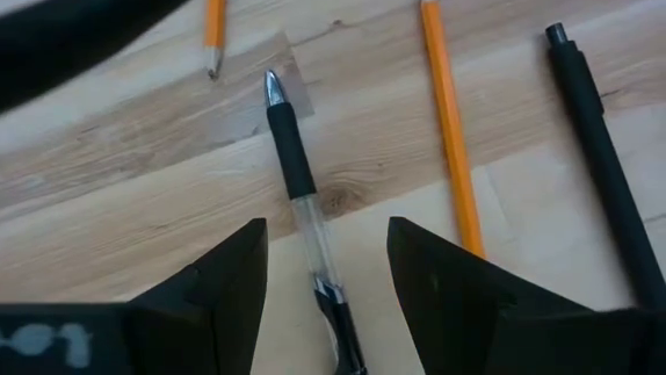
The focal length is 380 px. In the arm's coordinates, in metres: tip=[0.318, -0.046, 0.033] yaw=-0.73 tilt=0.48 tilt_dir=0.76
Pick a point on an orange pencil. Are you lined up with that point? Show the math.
Orange pencil: at (448, 131)
Going straight down, the gripper lands at: (317, 231)
Gap right in the picture ≈ 0.053 m
Gap up in the picture ≈ 0.041 m
Picture right, in the arm's axes = (cos(yaw), sin(yaw)) = (cos(-0.73), sin(-0.73)) = (0.745, -0.667)
Picture up, in the arm's axes = (-sin(yaw), cos(yaw)) = (0.667, 0.745)
Move = gap right × picture right + gap up × picture up = 0.053 × (0.745, -0.667) + 0.041 × (0.667, 0.745) = (0.067, -0.005) m
Target = tip + move = (0.318, -0.046) + (0.067, -0.005) = (0.385, -0.051) m
Distance to move = √(0.067² + (-0.005)²) = 0.067 m
Lined up (within 0.02 m)? 0.067 ≥ 0.02, so no
